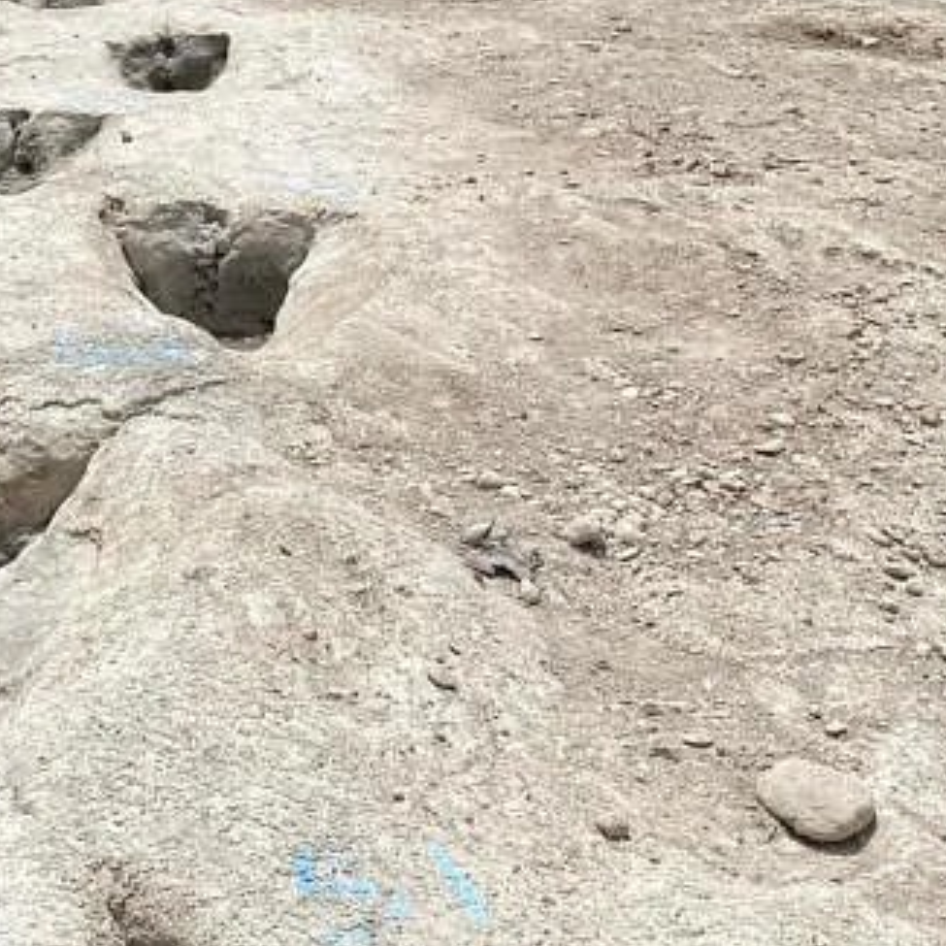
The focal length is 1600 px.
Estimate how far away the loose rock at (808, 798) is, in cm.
201.2
